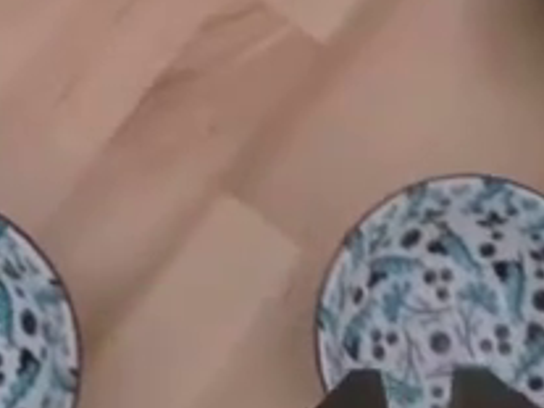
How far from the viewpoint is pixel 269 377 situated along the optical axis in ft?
1.136

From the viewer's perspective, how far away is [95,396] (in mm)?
336

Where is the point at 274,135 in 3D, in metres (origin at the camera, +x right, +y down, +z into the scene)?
(0.002, -0.029, 0.369)

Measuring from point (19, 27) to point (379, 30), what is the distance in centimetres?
15.3

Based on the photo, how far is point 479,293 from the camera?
0.353 meters

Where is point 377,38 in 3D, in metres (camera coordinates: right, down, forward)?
(0.048, -0.074, 0.385)

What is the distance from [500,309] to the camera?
35.2 centimetres

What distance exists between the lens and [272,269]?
35.6cm

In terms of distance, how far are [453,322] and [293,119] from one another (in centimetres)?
11.0

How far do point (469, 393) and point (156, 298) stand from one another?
261 mm

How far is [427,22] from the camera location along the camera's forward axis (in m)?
0.390

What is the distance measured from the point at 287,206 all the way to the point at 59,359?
0.117 metres

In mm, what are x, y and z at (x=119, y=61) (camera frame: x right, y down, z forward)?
(-62, -58, 366)

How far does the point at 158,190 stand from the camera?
0.357 metres

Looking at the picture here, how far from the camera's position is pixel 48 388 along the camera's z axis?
300mm

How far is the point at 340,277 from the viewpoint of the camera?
1.022 feet

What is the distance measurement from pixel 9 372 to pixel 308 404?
0.117m
